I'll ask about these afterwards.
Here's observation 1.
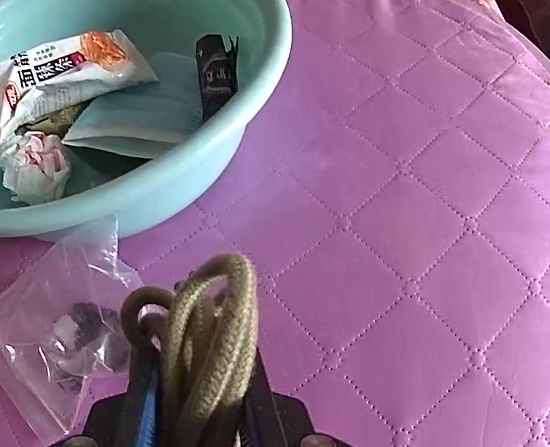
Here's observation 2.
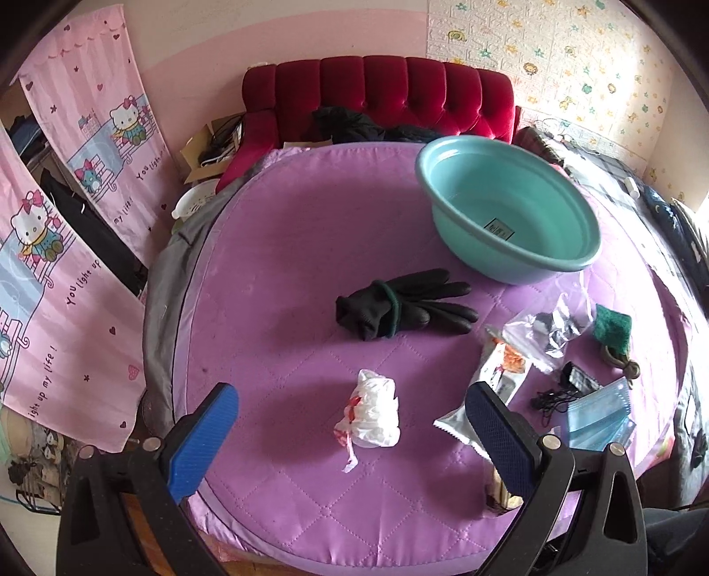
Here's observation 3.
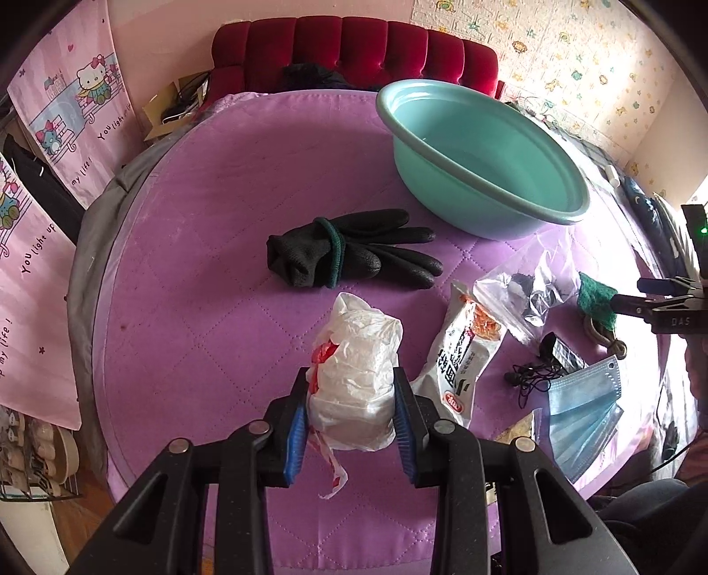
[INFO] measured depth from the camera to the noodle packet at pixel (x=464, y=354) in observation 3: 20 cm
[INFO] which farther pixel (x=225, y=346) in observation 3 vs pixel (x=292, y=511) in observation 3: pixel (x=225, y=346) in observation 3
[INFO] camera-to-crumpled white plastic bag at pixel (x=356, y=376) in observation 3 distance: 10 cm
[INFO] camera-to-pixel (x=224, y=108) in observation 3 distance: 34 cm
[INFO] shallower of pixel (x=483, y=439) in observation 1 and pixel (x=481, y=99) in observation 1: pixel (x=483, y=439) in observation 1
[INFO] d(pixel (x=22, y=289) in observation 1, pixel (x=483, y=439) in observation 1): 27 cm
